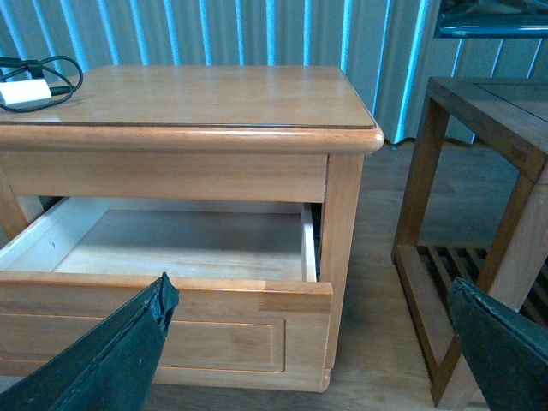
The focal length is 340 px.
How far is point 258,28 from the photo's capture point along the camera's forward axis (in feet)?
4.838

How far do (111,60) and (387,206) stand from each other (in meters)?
1.402

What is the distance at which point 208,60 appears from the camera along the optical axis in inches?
61.38

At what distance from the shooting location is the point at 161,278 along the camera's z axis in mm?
95

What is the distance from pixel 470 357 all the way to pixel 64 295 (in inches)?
12.30

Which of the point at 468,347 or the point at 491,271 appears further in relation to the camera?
the point at 491,271

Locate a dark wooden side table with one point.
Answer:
(479,171)

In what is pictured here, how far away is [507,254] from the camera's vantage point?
0.402m

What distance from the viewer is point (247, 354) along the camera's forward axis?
321mm

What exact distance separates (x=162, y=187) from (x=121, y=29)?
1.473 m

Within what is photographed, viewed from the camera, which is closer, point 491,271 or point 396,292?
point 491,271

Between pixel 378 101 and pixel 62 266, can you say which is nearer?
pixel 62 266

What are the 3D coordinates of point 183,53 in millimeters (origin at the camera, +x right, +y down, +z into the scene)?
(-415, -713, 1547)

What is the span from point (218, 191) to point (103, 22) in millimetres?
1540

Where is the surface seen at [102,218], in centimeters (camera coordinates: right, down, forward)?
(-28.3, 1.5, 55.7)

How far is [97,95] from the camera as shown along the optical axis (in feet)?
1.489

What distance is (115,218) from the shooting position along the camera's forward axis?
0.557 meters

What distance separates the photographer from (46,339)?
1.065 feet
